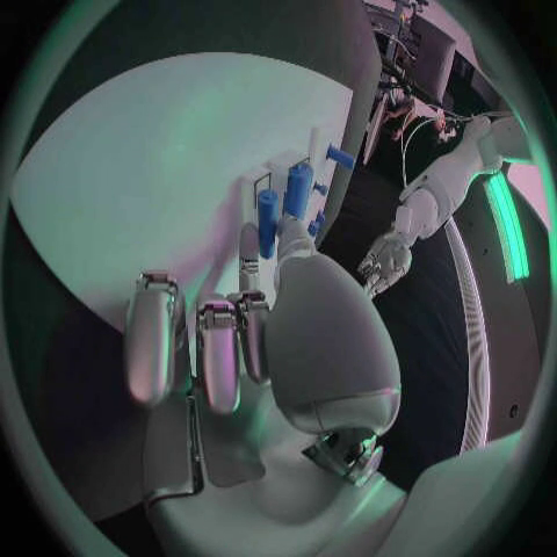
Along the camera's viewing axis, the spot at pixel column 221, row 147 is 8 centimetres out.
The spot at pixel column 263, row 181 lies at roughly 11 centimetres from the camera.
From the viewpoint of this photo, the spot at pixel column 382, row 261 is 34 centimetres away.
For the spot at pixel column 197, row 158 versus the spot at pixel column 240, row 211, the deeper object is the spot at pixel column 240, row 211.
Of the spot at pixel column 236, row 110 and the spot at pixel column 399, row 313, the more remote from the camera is the spot at pixel column 399, row 313.
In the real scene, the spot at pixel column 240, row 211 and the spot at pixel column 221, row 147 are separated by 5 centimetres, point to point.
